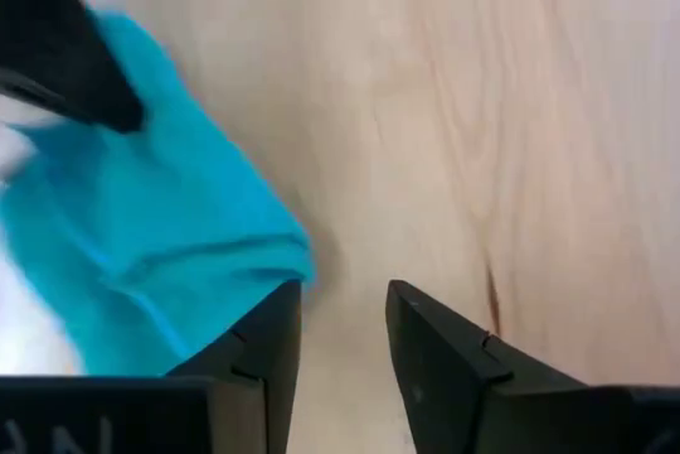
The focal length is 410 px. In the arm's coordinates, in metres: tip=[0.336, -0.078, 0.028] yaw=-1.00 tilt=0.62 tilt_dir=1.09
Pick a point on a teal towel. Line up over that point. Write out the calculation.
Teal towel: at (158, 240)
Going straight down, the gripper lands at: (373, 303)
Offset right in the image: about -0.093 m
Offset up in the image: about 0.028 m
Image right, in the arm's axes = (cos(yaw), sin(yaw)) = (cos(-1.00), sin(-1.00)) = (0.540, -0.841)
Image up, in the arm's axes = (-sin(yaw), cos(yaw)) = (0.841, 0.540)
Move = offset right * image right + offset up * image up = -0.093 * (0.540, -0.841) + 0.028 * (0.841, 0.540) = (-0.027, 0.093) m
New position = tip + move = (0.336, -0.078) + (-0.027, 0.093) = (0.309, 0.015) m
Length of the move = sqrt((-0.027)^2 + 0.093^2) = 0.097 m
Lined up to begin with (within 0.02 m)? 0.097 >= 0.02, so no
